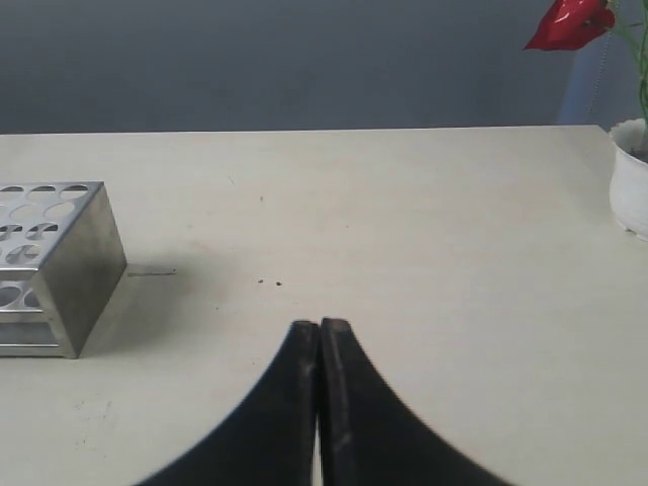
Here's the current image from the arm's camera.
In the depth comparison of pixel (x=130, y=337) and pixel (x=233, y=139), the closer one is pixel (x=130, y=337).
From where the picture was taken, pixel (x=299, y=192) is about 55.1 centimetres away.
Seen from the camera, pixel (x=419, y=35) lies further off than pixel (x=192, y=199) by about 34.5 centimetres.
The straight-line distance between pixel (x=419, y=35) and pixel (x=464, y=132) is 29.6 centimetres.
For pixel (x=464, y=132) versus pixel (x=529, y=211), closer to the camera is pixel (x=529, y=211).
